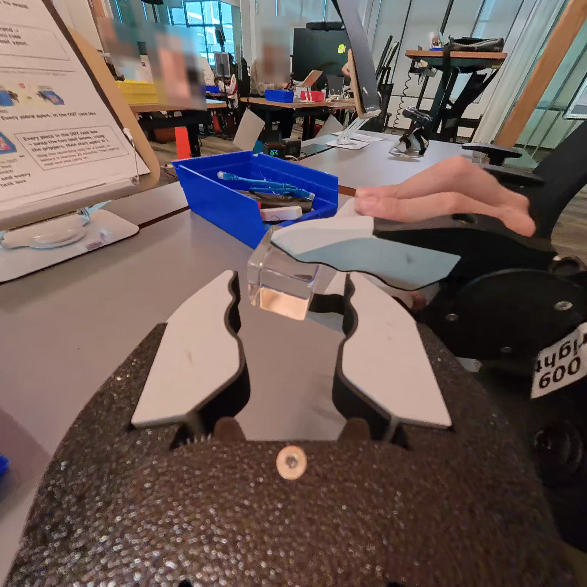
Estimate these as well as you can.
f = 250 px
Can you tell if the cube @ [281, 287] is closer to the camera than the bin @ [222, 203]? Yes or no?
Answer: Yes
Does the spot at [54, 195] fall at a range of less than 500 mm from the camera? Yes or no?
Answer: Yes
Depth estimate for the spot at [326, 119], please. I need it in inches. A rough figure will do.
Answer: 161 in
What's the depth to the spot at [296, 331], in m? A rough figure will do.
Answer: 0.32 m
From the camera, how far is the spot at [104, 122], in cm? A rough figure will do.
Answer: 39 cm
